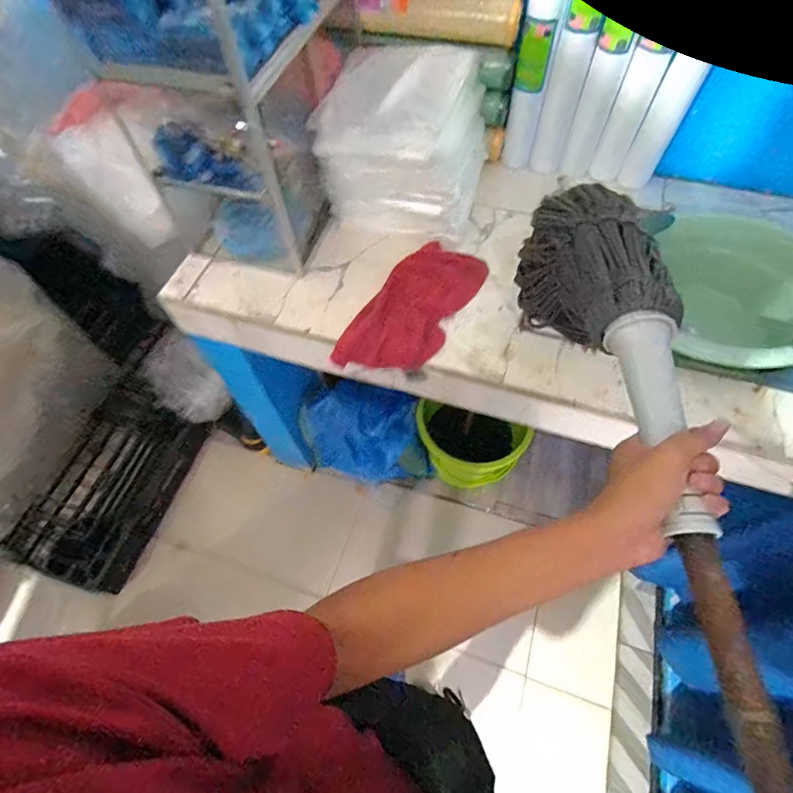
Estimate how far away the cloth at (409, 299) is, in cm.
77.6
